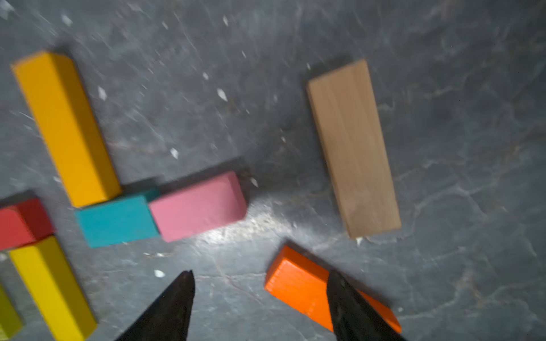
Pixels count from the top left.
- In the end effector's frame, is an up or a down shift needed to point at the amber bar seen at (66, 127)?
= up
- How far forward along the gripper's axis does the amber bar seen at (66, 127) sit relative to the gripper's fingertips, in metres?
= 0.060
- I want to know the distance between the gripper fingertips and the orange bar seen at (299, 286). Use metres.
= 0.047
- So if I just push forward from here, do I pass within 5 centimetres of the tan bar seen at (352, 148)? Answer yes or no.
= No
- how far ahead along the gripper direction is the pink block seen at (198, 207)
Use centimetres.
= 3.9
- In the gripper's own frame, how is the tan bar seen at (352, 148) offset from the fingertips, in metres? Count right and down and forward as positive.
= (0.048, -0.051, 0.038)
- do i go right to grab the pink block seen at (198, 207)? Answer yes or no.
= No
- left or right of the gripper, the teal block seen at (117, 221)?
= left
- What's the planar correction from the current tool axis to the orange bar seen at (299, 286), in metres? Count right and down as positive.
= (0.022, 0.036)
